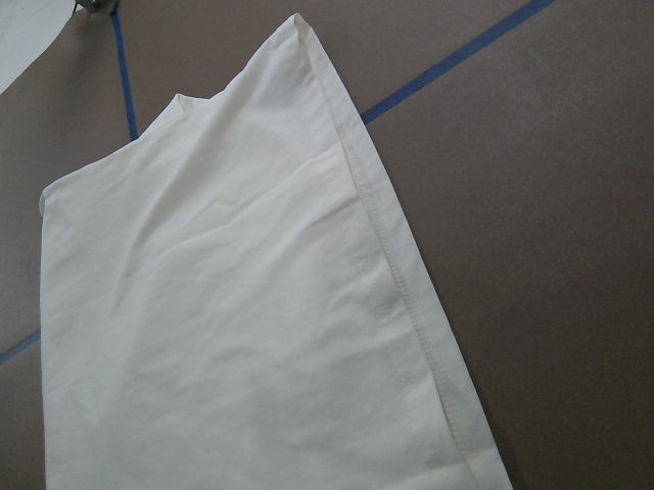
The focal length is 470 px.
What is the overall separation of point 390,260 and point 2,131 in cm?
59.9

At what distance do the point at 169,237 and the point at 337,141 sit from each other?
16.5 cm

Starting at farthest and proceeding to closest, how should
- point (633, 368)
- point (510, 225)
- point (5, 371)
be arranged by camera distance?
point (5, 371) → point (510, 225) → point (633, 368)

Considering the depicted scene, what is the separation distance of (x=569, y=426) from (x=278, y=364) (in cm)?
16.8

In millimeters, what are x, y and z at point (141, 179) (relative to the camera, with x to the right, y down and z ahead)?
(-172, -59, 436)

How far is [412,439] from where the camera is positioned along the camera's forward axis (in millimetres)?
250

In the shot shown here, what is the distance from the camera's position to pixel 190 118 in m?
0.429

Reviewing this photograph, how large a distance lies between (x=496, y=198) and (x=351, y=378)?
0.439 ft

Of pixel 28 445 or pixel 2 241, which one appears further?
pixel 2 241

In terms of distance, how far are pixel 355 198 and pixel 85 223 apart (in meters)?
0.293

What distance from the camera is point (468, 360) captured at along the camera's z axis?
0.251 m

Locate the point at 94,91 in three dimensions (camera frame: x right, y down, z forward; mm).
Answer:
(-264, -172, 532)

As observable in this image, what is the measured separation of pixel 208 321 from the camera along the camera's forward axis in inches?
13.57

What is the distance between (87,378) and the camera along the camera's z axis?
0.389 metres

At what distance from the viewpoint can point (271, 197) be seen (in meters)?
0.351

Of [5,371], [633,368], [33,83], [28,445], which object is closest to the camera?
[633,368]

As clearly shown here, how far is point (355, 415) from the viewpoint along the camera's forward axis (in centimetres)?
27.0

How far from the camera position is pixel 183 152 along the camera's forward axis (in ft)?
1.377

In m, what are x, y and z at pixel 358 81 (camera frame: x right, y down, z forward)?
(0.022, -0.119, 0.346)

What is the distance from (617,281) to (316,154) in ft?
0.670

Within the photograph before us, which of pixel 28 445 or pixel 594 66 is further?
pixel 28 445

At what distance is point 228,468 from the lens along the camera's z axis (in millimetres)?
301

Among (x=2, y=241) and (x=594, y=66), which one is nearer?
(x=594, y=66)
